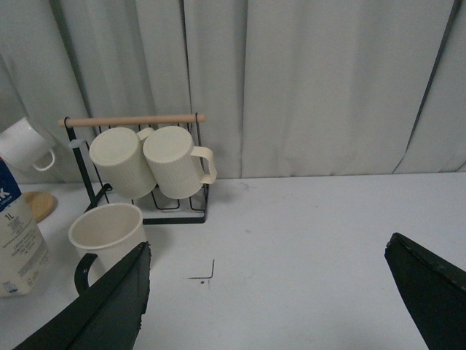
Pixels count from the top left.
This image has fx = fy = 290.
Operator: Compute the distance along the gripper's forward axis from the finger tips to the small white mug near [115, 151]. Answer in centimeters. Round it.
Robot: Close to 31 cm.
Operator: Which direction, left or right, aligns the end effector with the small white mug near [115, 151]?
Robot: For the small white mug near [115, 151], it's left.
Operator: The gripper tips — how far from the milk in centimeters? Round it.
Robot: Approximately 38 cm.
